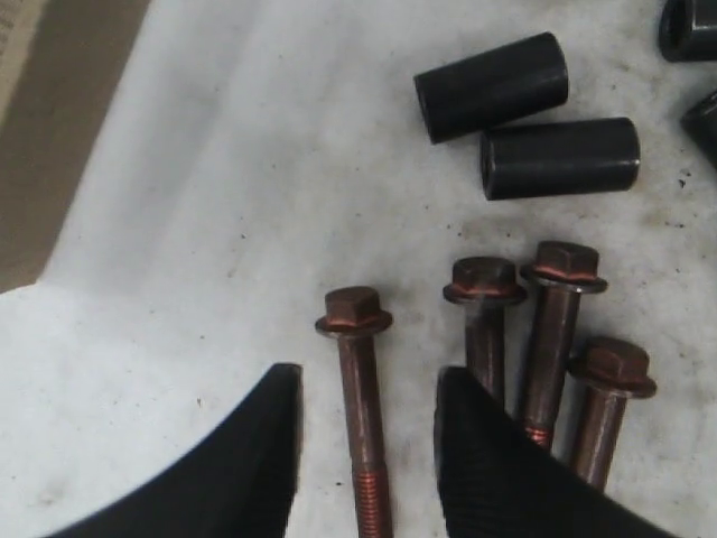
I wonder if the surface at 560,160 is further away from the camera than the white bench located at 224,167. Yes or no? No
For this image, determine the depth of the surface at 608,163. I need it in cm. 12.9 cm
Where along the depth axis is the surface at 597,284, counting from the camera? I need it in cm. 13.1 cm
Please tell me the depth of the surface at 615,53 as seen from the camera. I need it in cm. 14.0 cm
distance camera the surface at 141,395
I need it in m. 0.161 m
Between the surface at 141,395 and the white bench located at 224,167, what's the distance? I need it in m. 0.070 m
